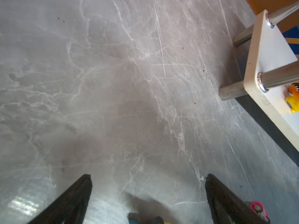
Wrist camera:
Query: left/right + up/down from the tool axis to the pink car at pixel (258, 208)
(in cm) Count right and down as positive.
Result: 17.4, 13.1
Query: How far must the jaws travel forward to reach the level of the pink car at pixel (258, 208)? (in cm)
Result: 4.8
